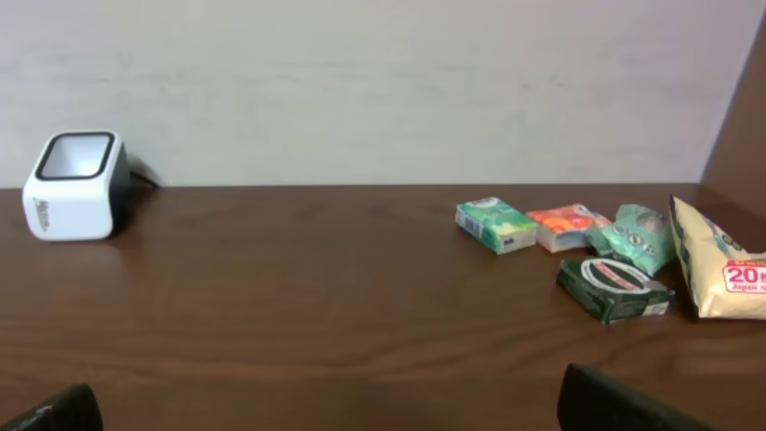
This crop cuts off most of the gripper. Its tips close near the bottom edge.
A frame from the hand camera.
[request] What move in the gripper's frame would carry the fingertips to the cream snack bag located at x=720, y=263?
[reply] right: 0.330 m, down: 0.093 m and forward: 0.263 m
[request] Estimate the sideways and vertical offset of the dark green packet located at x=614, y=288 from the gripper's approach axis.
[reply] right: 0.247 m and down: 0.116 m
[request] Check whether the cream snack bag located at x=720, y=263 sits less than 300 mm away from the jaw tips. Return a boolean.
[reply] false
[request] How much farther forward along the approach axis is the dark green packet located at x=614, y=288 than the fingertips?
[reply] 0.260 m
